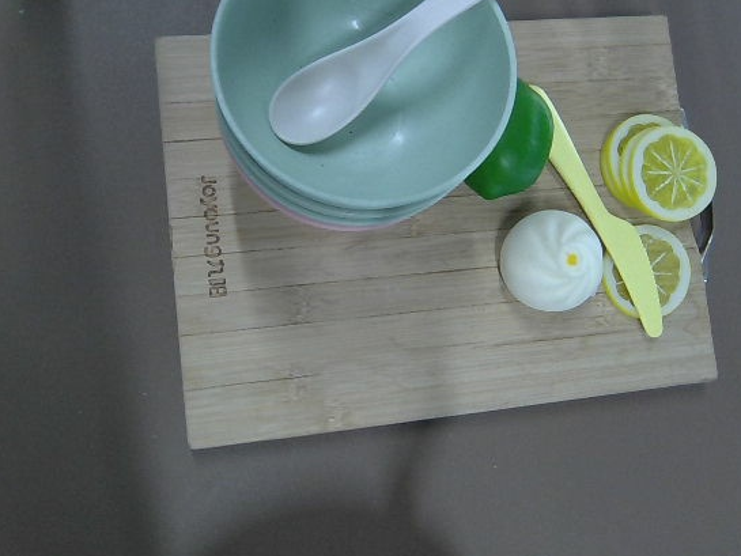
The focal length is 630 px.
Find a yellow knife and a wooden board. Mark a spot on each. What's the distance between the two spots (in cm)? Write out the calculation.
Yellow knife: pixel (617, 233), depth: about 38.6 cm
Wooden board: pixel (340, 331), depth: about 36.7 cm
Gap across the image: about 18.0 cm
Depth gap = 38.6 - 36.7 = 1.9 cm
Total distance = sqrt(gap across the image^2 + depth gap^2) = sqrt(18.0^2 + 1.9^2) = 18.1 cm
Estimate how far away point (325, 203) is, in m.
0.270
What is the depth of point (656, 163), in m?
0.384
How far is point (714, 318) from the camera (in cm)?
40.7
